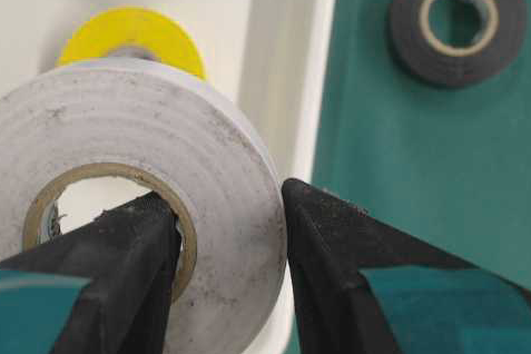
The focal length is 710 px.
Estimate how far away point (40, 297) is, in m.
0.093
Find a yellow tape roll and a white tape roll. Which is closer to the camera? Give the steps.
Yellow tape roll: at (127, 30), depth: about 35.4 cm
White tape roll: at (147, 117), depth: about 13.5 cm
Compare the depths: 13.5 < 35.4
Closer to the camera: white tape roll
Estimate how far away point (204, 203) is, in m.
0.143
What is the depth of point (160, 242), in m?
0.135
